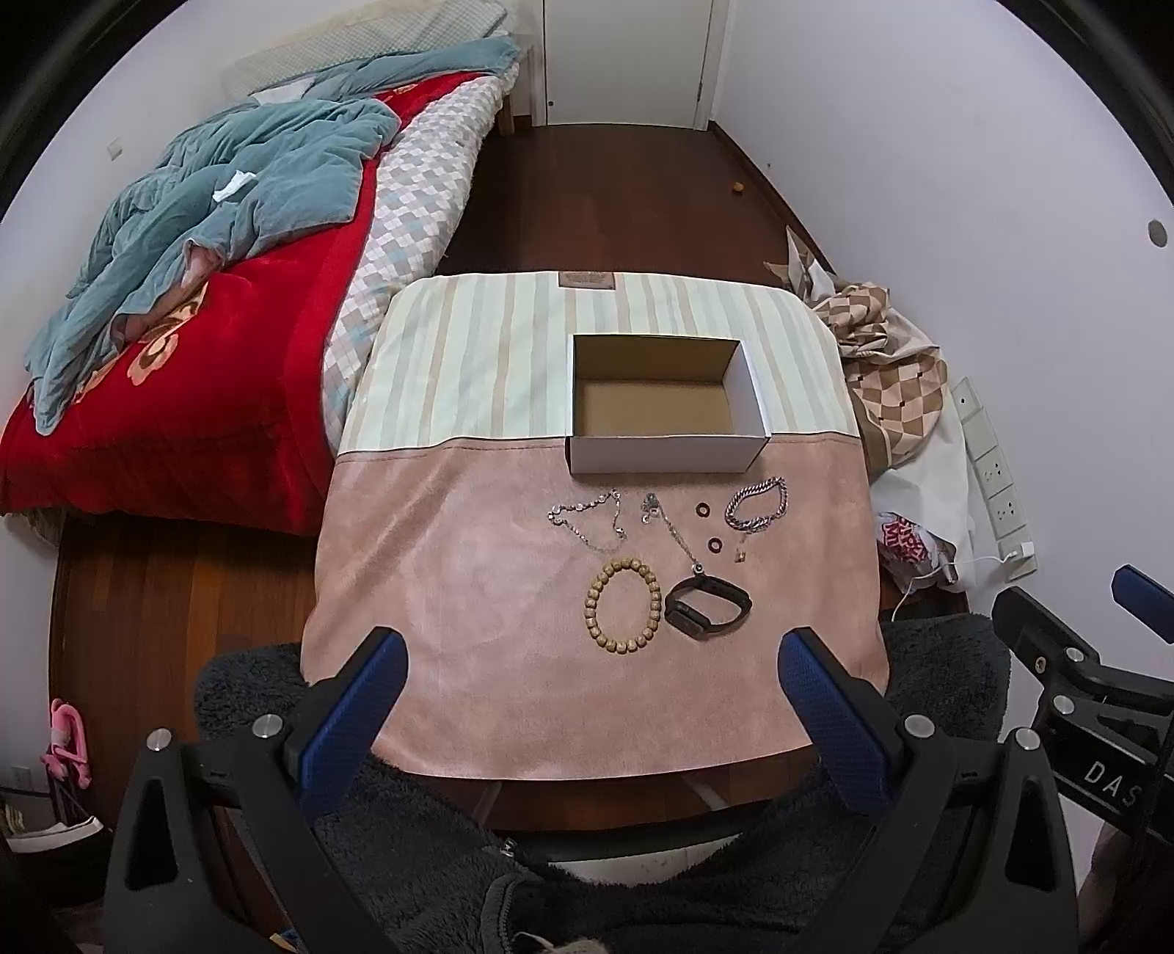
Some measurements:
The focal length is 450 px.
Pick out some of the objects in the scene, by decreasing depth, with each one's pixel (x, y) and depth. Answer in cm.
1. brown checkered cloth: [896, 379], 78.4 cm
2. white cardboard box: [637, 403], 47.1 cm
3. bed: [451, 467], 43.3 cm
4. black fitness band: [677, 614], 38.3 cm

